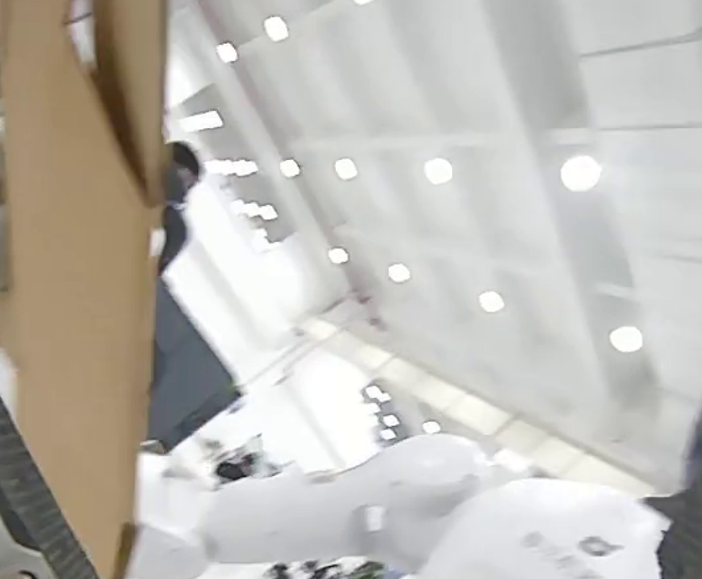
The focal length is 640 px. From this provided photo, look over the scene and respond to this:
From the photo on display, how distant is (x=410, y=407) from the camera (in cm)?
921.4

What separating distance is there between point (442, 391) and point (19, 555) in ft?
30.889

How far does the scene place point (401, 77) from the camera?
775.8 cm

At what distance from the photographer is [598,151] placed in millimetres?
6480

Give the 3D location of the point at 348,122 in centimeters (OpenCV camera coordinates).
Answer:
(-2.8, -214.2, 881.7)

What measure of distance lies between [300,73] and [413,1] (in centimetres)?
232.2

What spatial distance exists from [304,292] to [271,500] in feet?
30.365

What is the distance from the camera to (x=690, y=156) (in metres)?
5.781

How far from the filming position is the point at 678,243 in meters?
6.124

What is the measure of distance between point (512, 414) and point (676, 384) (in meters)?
2.424

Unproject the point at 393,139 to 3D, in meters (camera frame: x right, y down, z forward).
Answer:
(0.526, -1.809, 8.256)

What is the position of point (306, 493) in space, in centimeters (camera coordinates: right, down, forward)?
(-4.6, 20.5, 61.8)

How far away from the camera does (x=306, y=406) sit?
8897 millimetres

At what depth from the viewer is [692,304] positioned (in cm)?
625.8

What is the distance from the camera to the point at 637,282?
666.8 centimetres

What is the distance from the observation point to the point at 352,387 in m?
9.259

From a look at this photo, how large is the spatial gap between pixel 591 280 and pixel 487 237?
1.400m
